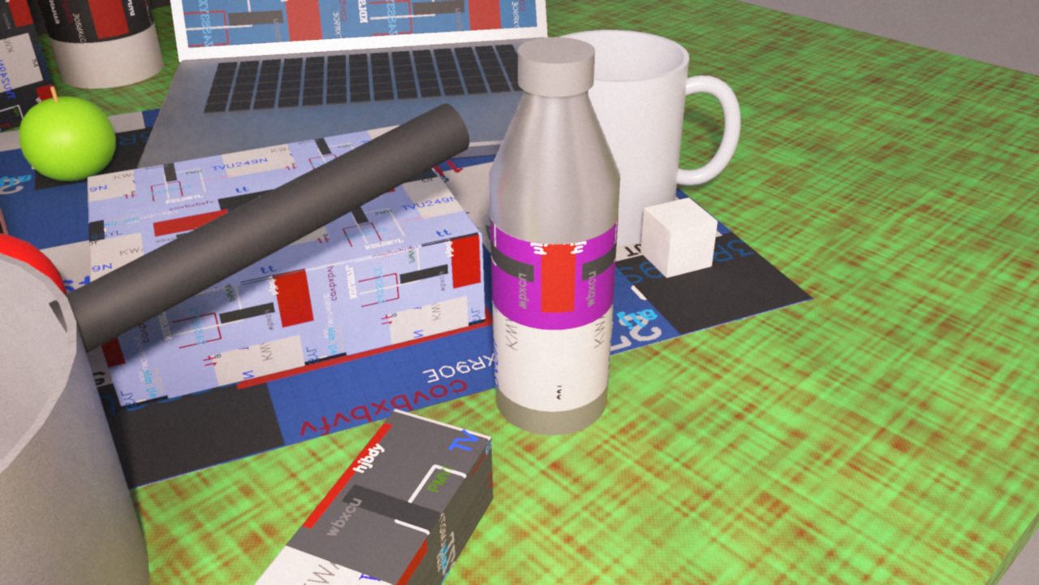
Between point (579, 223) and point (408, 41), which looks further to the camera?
point (408, 41)

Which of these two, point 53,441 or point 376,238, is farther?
point 376,238

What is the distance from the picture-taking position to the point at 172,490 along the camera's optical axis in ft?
1.32

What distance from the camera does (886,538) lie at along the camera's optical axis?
37.6cm

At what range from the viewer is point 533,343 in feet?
1.31

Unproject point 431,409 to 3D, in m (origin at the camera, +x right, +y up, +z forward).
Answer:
(-0.043, -0.057, 0.445)

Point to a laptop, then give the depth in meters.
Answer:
(338,71), 0.787 meters

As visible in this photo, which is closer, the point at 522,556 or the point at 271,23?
the point at 522,556

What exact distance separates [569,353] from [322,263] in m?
0.13

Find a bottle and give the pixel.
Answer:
(553, 245)

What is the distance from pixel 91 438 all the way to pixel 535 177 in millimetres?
184

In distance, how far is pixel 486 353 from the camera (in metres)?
0.48

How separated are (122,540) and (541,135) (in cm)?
21.5

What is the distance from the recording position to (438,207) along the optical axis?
49.3cm

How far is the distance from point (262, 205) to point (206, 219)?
151mm

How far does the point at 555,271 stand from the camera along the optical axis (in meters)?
0.38

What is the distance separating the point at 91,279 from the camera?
0.44 m

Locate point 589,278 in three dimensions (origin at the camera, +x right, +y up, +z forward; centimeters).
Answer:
(3.0, 0.6, 38.3)

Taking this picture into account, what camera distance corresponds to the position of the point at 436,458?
36.4 cm
